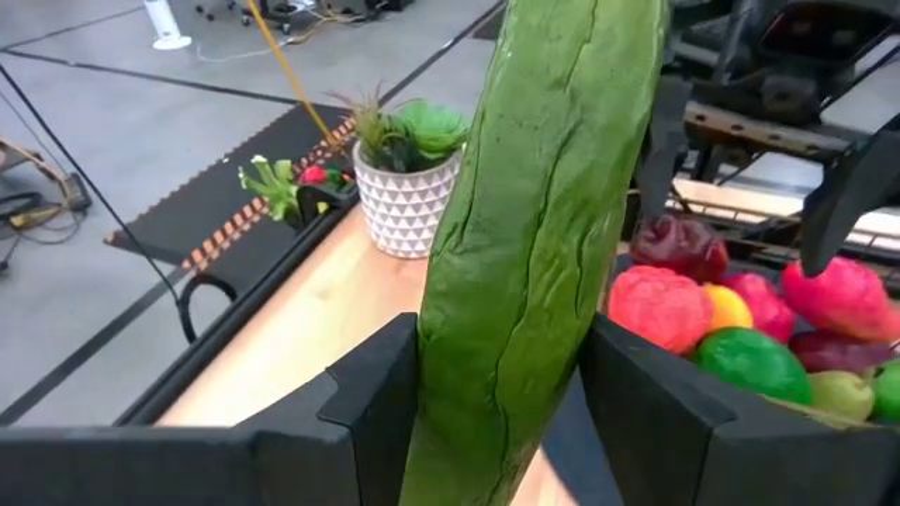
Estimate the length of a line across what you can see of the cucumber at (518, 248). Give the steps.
Actual size ≈ 3.5 cm
Edges: (439, 226), (608, 274)
Size in the image = √((608 - 439)² + (274 - 226)²) = 176 px
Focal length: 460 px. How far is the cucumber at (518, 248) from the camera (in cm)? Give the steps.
Distance from the camera = focal length × actual size / size in the image = 460 × 3.5 / 176 = 9.1 cm
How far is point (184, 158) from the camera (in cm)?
246.3
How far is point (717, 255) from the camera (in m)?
0.407
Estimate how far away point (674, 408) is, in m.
0.064
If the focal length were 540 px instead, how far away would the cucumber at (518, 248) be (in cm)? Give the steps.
Distance from the camera = focal length × actual size / size in the image = 540 × 3.5 / 176 = 10.7 cm
